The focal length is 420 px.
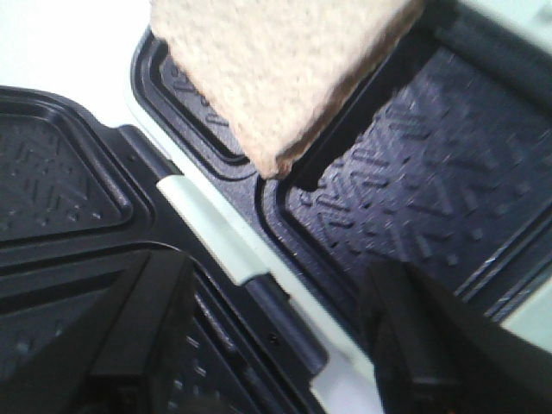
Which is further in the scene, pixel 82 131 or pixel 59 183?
pixel 82 131

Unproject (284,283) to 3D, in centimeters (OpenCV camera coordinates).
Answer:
(0.4, 4.7, 20.9)

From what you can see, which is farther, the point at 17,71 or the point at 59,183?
the point at 17,71

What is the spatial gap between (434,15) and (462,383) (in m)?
0.149

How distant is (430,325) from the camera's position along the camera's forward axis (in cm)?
8.7

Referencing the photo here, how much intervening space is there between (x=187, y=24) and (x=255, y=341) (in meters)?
0.163

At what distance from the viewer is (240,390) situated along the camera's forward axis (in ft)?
0.534

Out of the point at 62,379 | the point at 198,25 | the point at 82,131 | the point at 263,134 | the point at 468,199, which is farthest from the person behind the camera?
the point at 82,131

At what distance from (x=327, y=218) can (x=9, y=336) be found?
0.132 metres

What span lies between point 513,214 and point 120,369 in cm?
14.8

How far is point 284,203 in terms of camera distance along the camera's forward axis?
0.213 meters

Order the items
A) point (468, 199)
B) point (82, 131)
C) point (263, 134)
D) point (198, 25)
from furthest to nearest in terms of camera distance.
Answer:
1. point (82, 131)
2. point (198, 25)
3. point (263, 134)
4. point (468, 199)

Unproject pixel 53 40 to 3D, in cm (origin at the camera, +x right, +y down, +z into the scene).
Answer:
(-22.0, -14.5, 42.0)

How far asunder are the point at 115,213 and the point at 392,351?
0.160 m

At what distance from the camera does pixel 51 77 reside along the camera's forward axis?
41.9 cm

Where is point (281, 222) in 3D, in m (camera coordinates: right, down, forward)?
(0.002, 0.018, 0.212)

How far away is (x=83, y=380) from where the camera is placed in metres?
0.067

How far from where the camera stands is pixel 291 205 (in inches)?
8.32

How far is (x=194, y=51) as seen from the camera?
22.3cm

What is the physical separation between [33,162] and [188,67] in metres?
0.091

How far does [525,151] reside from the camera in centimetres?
16.1

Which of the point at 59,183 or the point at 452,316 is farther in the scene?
the point at 59,183

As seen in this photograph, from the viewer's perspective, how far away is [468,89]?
0.560 feet
